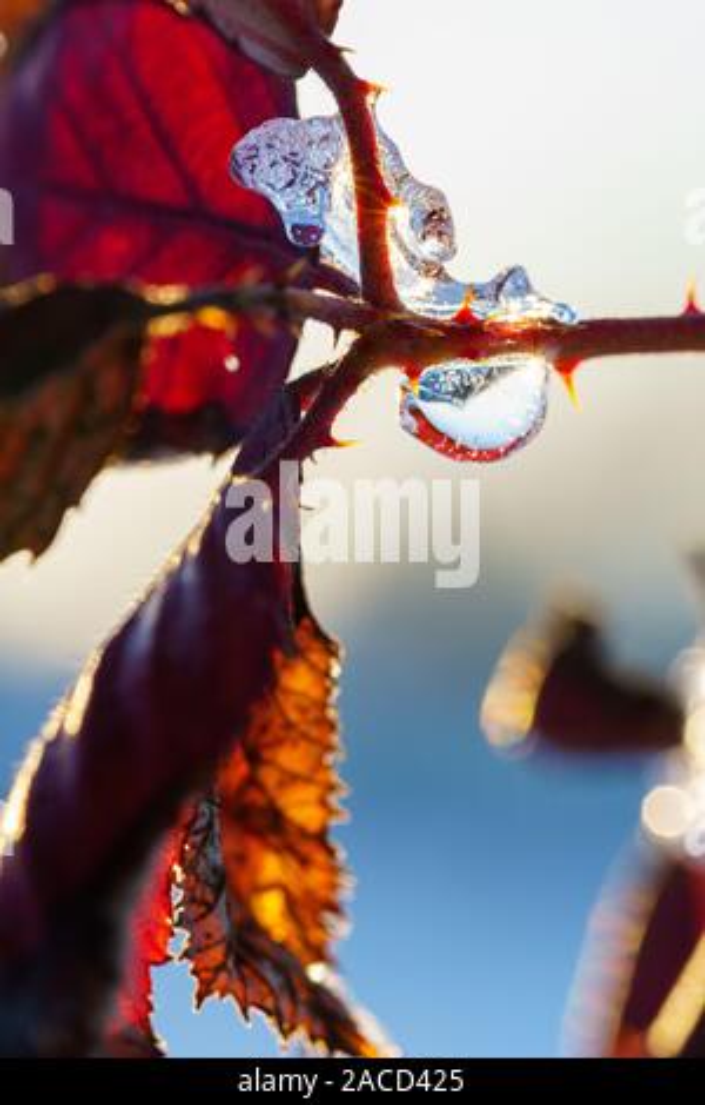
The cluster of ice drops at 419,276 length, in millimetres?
25
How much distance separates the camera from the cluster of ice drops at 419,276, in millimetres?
165
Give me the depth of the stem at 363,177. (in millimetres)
151
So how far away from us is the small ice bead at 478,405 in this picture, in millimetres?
169
